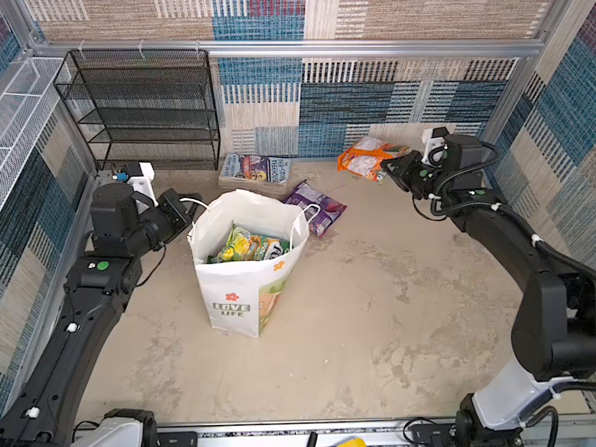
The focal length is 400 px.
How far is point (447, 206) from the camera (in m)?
0.693
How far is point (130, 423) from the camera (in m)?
0.627
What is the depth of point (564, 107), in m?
0.920
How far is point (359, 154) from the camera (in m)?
0.965
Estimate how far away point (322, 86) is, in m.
1.095
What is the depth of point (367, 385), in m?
0.828
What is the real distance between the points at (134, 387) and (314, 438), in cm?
37.4
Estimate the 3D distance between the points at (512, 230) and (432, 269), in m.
0.441
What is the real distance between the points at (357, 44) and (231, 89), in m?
0.344
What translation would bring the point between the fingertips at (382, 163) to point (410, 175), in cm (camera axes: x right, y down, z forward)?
3.0, 3.2, -9.4
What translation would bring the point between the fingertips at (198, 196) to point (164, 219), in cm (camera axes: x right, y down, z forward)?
-3.9, 3.8, -10.1
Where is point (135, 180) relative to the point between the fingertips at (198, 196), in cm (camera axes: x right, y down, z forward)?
-9.3, -2.8, -7.7
